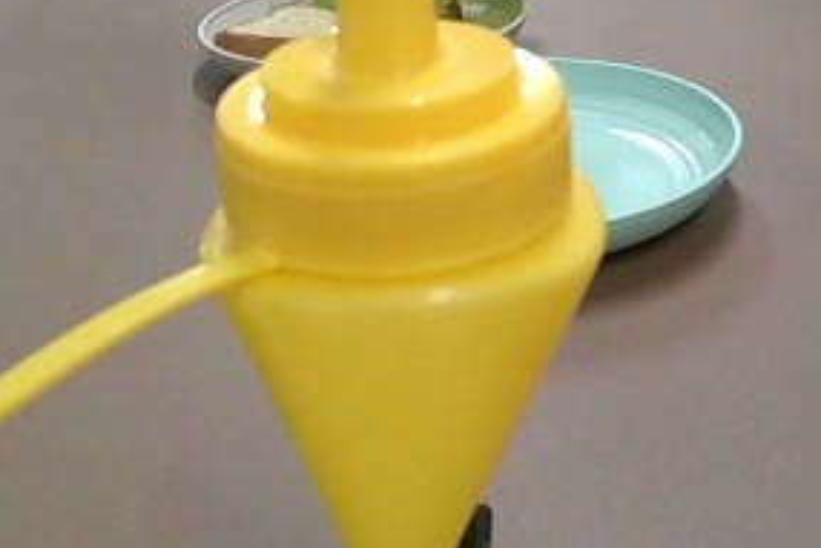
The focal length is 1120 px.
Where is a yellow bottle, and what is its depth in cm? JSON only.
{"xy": [423, 213], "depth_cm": 10.2}
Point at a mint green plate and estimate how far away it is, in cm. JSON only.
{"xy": [658, 142], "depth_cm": 51.2}
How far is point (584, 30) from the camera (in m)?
0.713
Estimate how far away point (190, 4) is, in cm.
81.5
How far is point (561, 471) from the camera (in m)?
0.317
